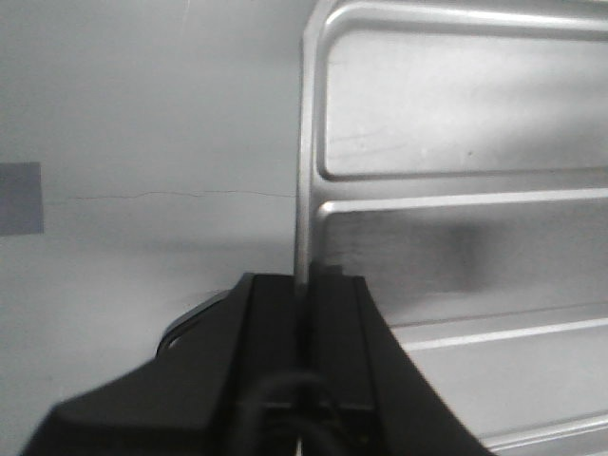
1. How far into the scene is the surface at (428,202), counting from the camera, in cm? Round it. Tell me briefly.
The estimated depth of the surface at (428,202) from the camera is 14 centimetres.
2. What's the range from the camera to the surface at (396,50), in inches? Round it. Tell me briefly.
In this image, the depth of the surface at (396,50) is roughly 5 inches.
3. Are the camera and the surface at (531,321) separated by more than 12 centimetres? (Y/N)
Y
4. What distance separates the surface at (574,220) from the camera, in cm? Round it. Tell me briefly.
Relative to the camera, the surface at (574,220) sits at a depth of 15 centimetres.
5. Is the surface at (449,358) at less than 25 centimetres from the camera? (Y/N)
Y
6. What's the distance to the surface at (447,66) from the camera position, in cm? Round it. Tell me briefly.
Seen from the camera, the surface at (447,66) lies at a depth of 13 centimetres.
